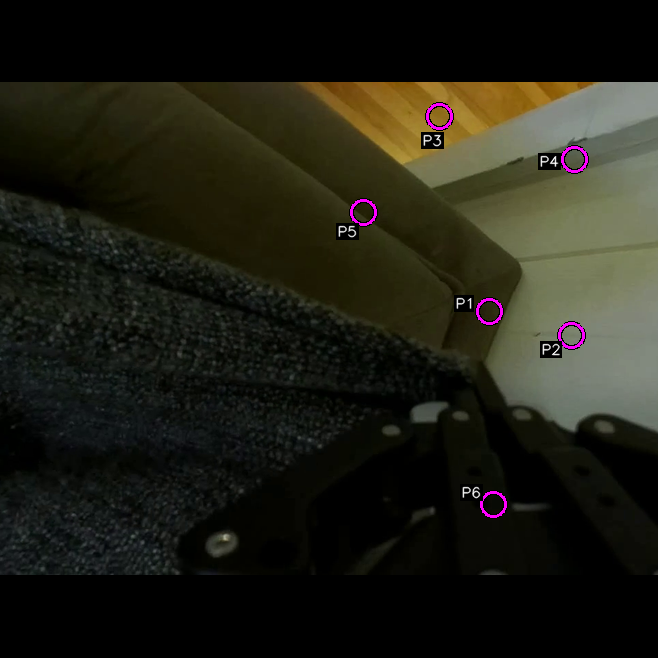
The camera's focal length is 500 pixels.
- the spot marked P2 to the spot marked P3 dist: 118.5 centimetres
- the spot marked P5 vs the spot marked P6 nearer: the spot marked P6
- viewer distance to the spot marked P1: 48.1 centimetres
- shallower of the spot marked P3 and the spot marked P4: the spot marked P4
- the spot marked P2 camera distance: 42.2 centimetres
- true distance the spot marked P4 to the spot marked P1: 18.6 centimetres
